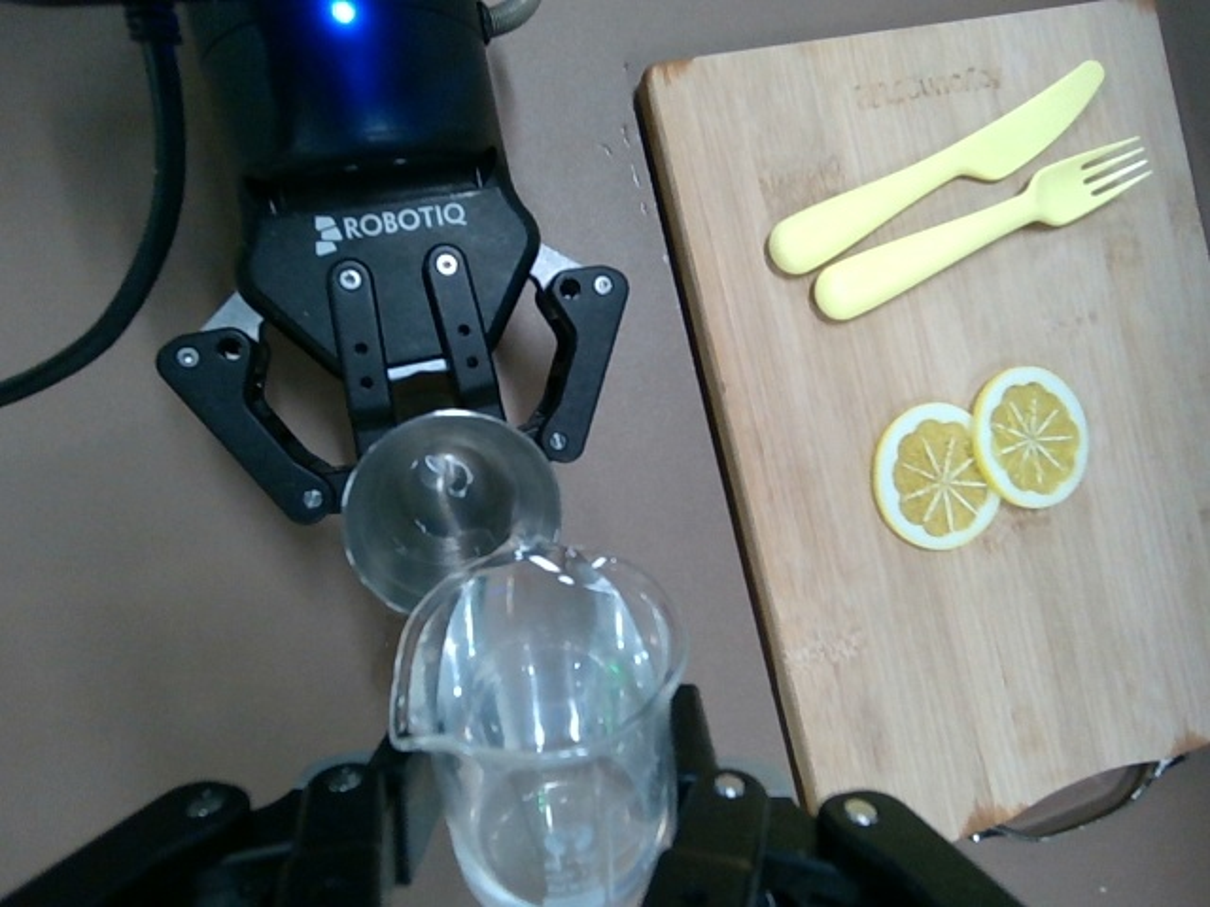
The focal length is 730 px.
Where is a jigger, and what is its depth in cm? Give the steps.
Position in the image: (452, 505)
Opposite edges: (346, 548), (539, 450)
Size in pixels = √((539 − 346)² + (548 − 450)²) = 216 px
Physical size ≈ 5.0 cm
Depth = focal length × physical size / size in pixels = 730 × 5.0 / 216 = 16.9 cm
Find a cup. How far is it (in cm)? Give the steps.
Position in the image: (537, 728)
Opposite edges: (390, 723), (670, 723)
Size in pixels = 670 − 390 = 280 px
Physical size ≈ 5.1 cm
Depth = focal length × physical size / size in pixels = 730 × 5.1 / 280 = 13.3 cm
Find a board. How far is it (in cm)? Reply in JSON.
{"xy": [757, 475], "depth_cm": 28.2}
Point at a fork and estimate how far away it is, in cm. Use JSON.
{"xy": [984, 223], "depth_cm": 29.2}
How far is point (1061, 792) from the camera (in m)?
0.319
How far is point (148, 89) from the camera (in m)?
0.260
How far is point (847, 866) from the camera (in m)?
0.100
